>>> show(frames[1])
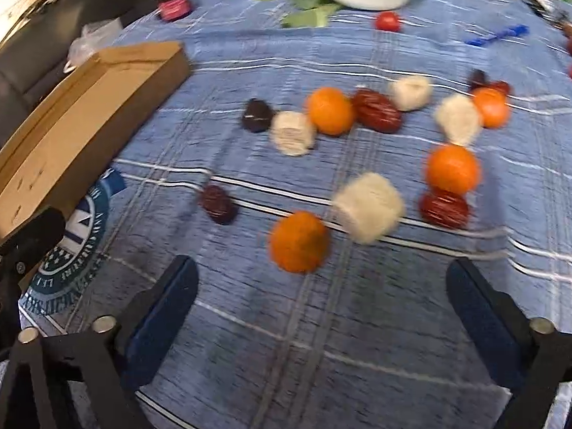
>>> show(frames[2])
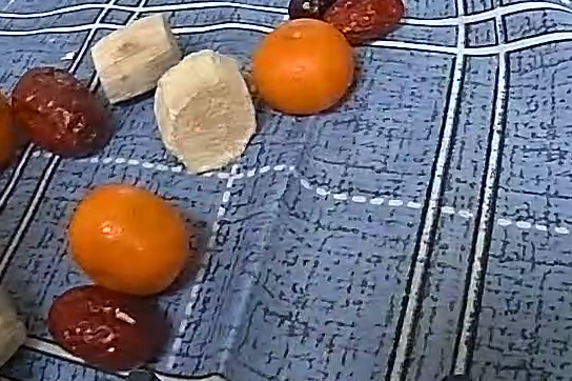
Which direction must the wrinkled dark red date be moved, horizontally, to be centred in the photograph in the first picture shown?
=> Left.
